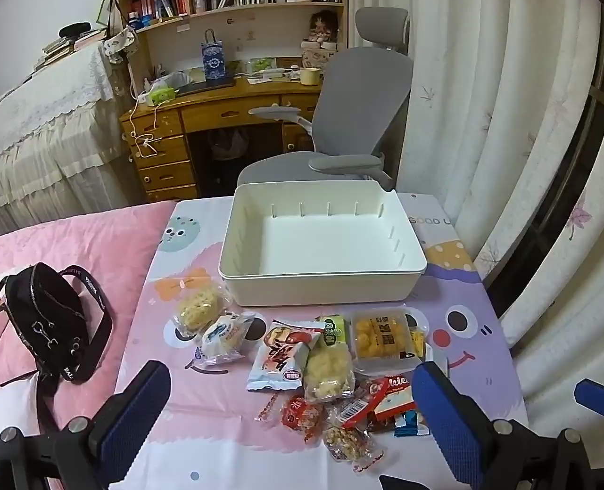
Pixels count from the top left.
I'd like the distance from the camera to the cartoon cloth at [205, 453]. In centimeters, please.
32.5 centimetres
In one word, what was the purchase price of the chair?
Unknown
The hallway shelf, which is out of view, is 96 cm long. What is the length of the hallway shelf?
The hallway shelf is 96 cm long.
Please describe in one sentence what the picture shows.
The picture shows an empty white bin and an assortment of packaged foods on a cartoon-printed cloth, with a black bag to the left and a grey chair and wooden desk in the background.
